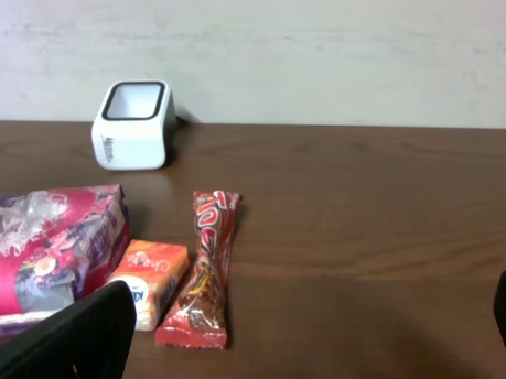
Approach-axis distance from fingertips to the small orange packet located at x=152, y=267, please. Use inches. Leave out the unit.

6

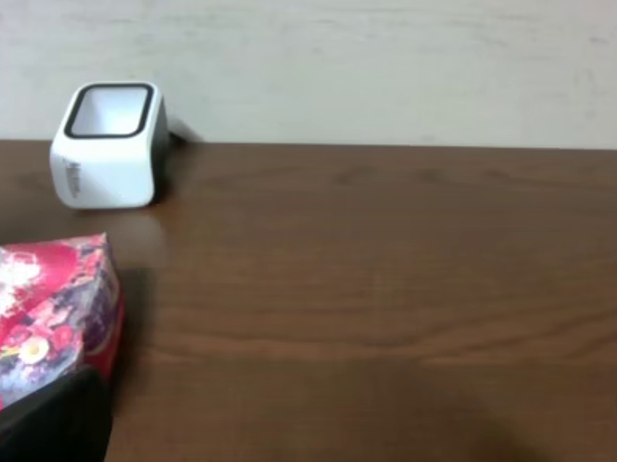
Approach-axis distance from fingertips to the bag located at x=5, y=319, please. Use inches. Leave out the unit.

5

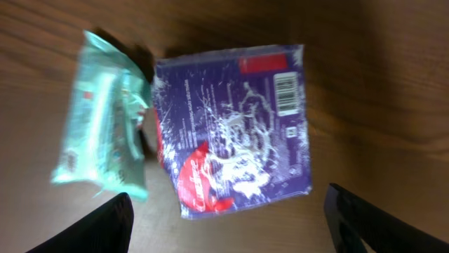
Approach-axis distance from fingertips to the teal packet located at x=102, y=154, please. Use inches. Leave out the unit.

3

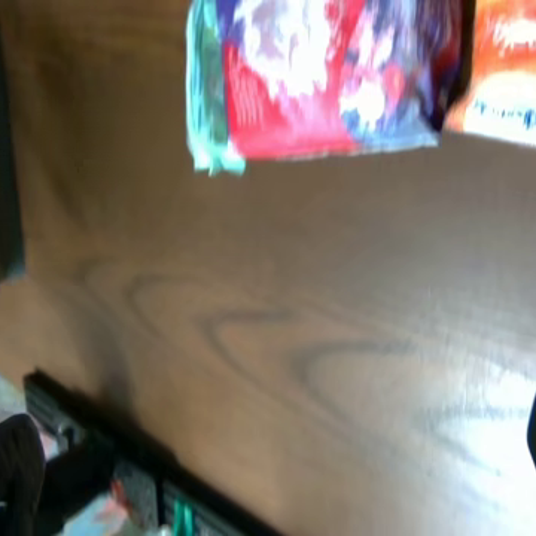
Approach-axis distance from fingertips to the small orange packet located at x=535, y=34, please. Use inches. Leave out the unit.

5

